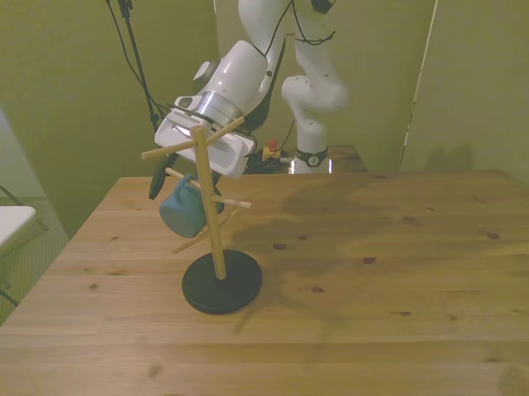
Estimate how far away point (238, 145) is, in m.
0.582
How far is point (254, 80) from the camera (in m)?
0.619
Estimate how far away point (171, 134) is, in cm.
63.4
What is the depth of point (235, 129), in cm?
60.8
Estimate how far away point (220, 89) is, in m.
0.599
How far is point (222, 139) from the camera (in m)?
0.599
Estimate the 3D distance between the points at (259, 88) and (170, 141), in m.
0.250
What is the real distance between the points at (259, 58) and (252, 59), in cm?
1.6
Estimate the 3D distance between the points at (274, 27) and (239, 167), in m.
0.365
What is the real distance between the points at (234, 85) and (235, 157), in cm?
13.7
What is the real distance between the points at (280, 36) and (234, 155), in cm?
35.1
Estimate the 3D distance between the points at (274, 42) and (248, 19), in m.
0.076
